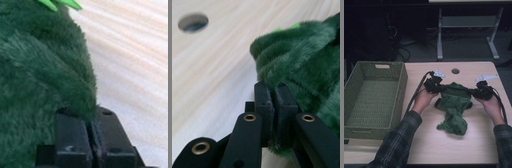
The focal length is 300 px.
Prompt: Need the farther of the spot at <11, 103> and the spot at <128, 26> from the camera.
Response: spot at <128, 26>

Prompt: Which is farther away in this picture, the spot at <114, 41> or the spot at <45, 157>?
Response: spot at <114, 41>

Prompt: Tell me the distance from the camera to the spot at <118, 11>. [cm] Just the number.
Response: 22.6

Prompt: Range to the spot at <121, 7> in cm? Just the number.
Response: 22.9

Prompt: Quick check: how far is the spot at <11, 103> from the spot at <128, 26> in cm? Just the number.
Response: 13.0

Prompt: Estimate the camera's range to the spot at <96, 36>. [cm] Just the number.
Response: 21.1

